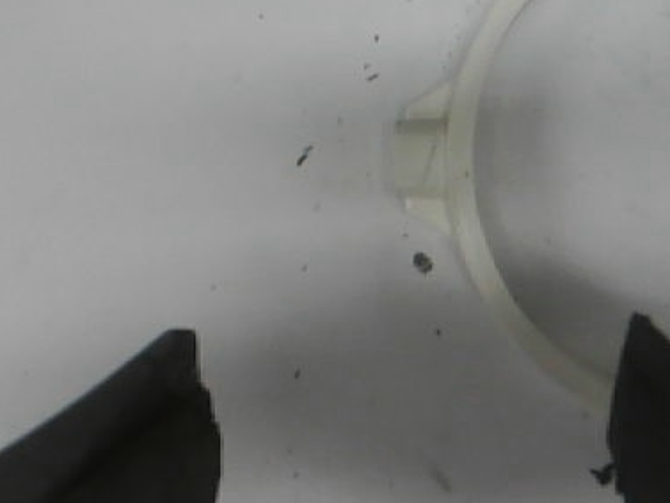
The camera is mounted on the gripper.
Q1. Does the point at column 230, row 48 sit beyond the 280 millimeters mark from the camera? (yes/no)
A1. No

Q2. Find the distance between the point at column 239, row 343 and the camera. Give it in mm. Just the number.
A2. 215

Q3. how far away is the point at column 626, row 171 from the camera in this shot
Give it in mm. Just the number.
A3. 203

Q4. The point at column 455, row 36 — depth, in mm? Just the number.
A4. 205

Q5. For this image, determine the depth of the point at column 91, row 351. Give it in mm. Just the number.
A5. 219

